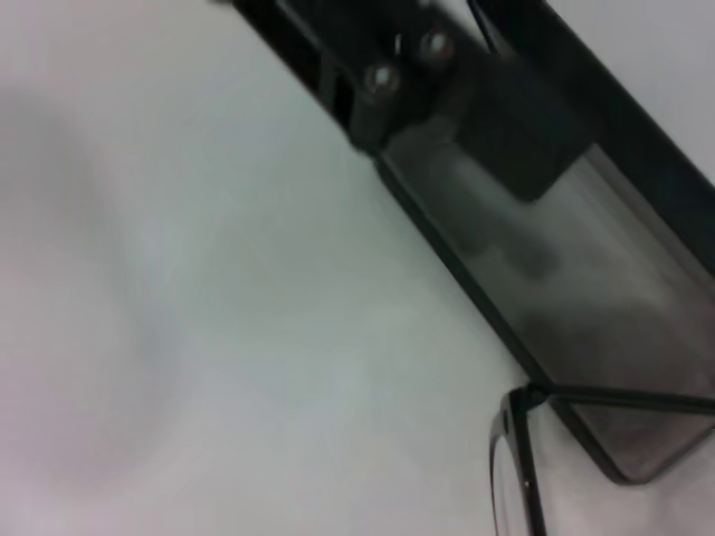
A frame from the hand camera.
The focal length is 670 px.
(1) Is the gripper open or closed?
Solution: It's hard to tell, because the black gripper is blurry and only partly in view.
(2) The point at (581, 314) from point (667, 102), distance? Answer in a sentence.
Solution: Between the point at (581, 314) and point (667, 102), the distance is 10.8 cm.
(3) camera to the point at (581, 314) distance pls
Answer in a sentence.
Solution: The camera sees the point at (581, 314) at a depth of 25.8 cm.
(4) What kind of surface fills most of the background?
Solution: A plain, pale surface that looks white or light grey.
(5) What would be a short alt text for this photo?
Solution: Glasses and a dark-edged grey object near a black gripper
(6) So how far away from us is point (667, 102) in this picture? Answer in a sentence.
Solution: Point (667, 102) lies at roughly 29.5 cm from the camera.
